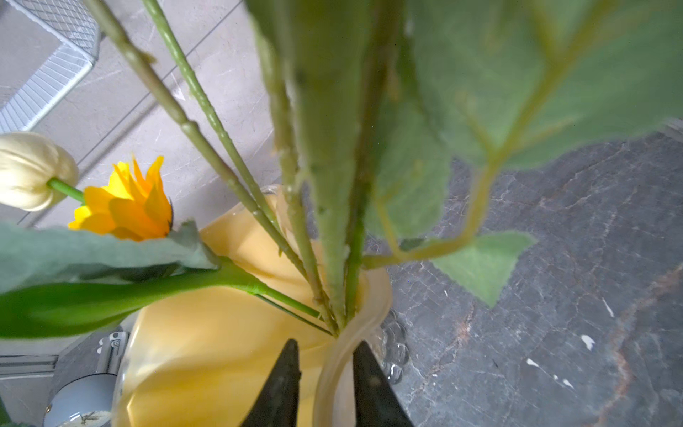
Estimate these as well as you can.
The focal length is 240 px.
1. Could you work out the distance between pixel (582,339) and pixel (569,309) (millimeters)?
23 millimeters
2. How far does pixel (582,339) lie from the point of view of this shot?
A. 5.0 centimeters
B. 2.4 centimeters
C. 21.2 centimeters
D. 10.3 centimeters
C
